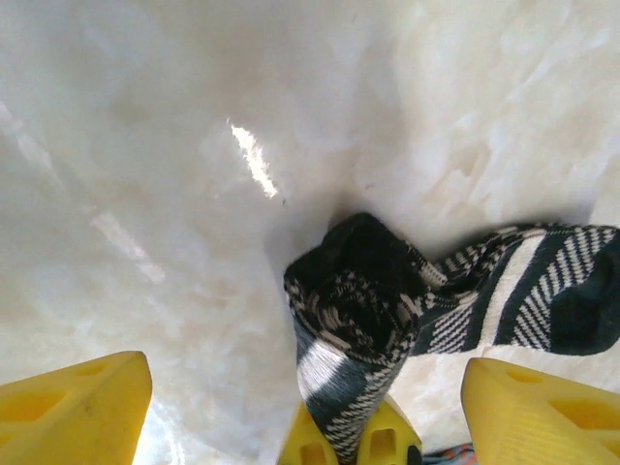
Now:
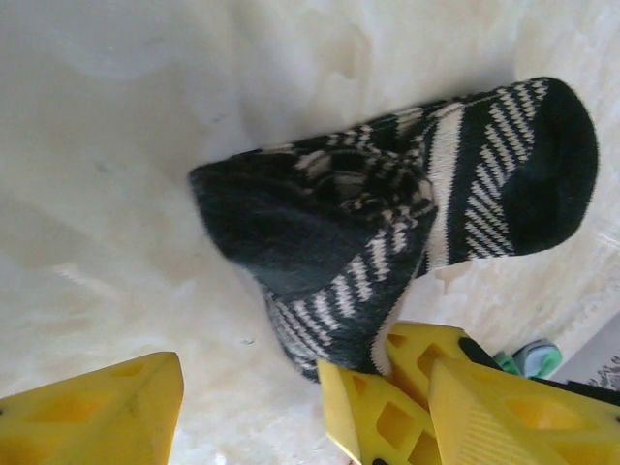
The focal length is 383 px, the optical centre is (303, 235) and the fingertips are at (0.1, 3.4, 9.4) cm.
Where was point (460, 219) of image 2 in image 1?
[514, 311]
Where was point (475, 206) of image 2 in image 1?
[528, 305]
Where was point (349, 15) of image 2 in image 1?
[482, 134]
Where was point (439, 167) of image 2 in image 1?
[512, 270]
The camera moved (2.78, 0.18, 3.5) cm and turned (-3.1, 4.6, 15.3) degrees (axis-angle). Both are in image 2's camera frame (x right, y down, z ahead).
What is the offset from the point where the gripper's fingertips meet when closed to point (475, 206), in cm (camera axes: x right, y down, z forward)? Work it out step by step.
Same point in image 1: (528, 305)
Lens distortion: too large to triangulate
Estimated depth ≈ 15.0 cm
Right of the camera = (x - centre x) × depth / focal length = (475 - 303) × 15.0 / 383 = 6.7 cm
Down from the camera = (y - centre y) × depth / focal length = (206 - 235) × 15.0 / 383 = -1.1 cm
Offset = (right, down, depth) - fingertips = (6.7, -1.1, 15.0) - (0.1, 3.4, 9.4) = (6.6, -4.5, 5.6) cm
If I closed now, would that point be between the fingertips? no
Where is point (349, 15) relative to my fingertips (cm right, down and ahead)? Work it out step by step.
Same point in image 1: (482, 134)
Lens distortion: small
Without the rotation = (482, 134) rotated by (3.1, -4.6, -15.3) degrees = (414, 76)
Parallax in x = 414 - 349 = 65 px
Pixels from centre = 414 - 303 = 111 px
Depth = (focal length × move right - pixels from centre × move ahead) / parallax = (383 × 2.78 - 111 × 3.5) / 65 = (1064.74 - 388.5) / 65 = 676.24 / 65 = 10.4 cm
Right of the camera = (x - centre x) × depth / focal length = (349 - 303) × 10.4 / 383 = 1.2 cm
Down from the camera = (y - centre y) × depth / focal length = (15 - 235) × 10.4 / 383 = -6.0 cm
Offset = (right, down, depth) - fingertips = (1.2, -6.0, 10.4) - (0.1, 3.4, 9.4) = (1.1, -9.4, 1.0) cm
If I closed now, would that point be between the fingertips? no
